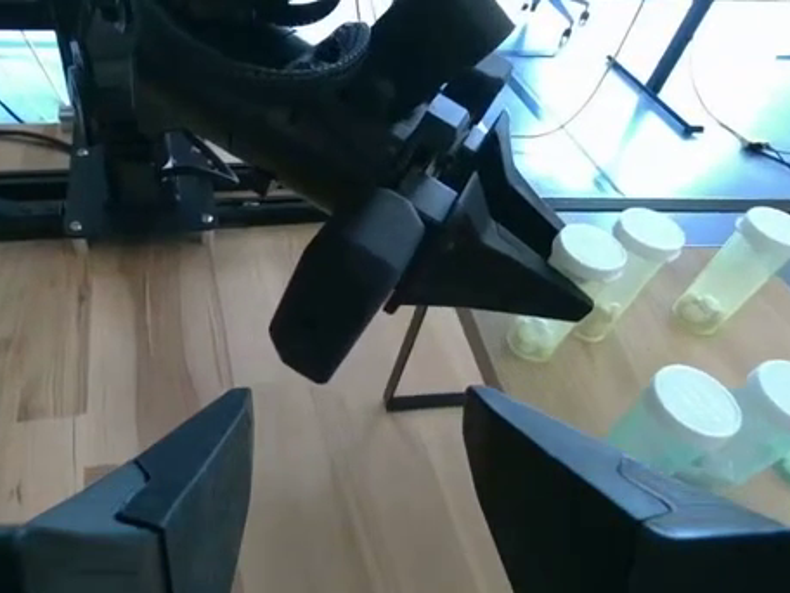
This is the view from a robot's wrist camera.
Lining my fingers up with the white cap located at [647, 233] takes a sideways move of 130 millimeters right.
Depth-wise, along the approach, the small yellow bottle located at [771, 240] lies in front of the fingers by 141 millimeters.
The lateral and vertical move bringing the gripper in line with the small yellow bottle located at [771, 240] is 187 millimeters right and 1 millimeter up.
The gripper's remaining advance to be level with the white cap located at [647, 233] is 139 millimeters.
